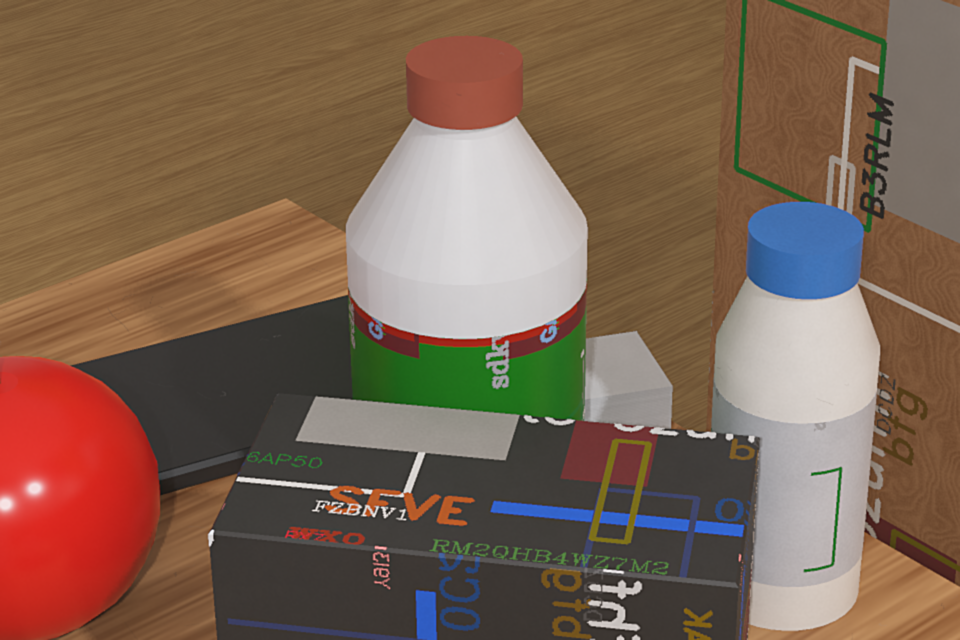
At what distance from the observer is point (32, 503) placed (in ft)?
1.958

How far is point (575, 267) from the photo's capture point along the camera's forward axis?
0.604 m

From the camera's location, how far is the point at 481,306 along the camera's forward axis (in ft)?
1.936

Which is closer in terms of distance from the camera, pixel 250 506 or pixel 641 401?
pixel 250 506

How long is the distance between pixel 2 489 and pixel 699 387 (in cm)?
175.7

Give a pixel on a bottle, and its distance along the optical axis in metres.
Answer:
(802, 408), 0.605 metres

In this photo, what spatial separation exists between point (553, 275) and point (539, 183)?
0.079 ft

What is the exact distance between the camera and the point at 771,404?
1.989 ft

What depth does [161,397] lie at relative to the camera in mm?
735

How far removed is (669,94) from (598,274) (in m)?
0.484

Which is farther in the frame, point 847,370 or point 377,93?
point 377,93

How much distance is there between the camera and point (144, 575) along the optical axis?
0.666 metres

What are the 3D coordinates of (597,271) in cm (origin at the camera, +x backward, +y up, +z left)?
(-252.9, 5.3, -12.9)

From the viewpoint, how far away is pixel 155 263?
0.829 metres

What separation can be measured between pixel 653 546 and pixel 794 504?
0.283 ft

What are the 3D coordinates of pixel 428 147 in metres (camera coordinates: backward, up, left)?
(-0.590, 0.044, 0.013)

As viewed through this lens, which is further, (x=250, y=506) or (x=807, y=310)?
(x=807, y=310)

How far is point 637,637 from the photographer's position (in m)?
0.545
